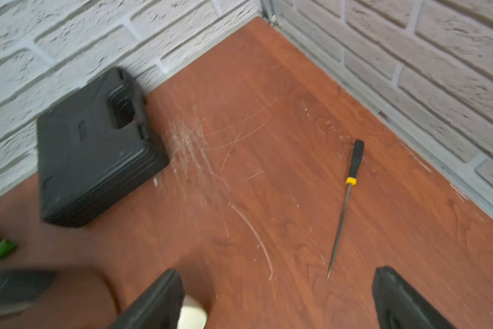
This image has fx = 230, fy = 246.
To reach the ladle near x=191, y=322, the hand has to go left.
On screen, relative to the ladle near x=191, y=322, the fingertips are higher.
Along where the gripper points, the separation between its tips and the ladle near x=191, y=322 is 9 centimetres.
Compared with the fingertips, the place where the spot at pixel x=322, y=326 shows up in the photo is lower.
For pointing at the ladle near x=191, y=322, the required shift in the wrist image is down.
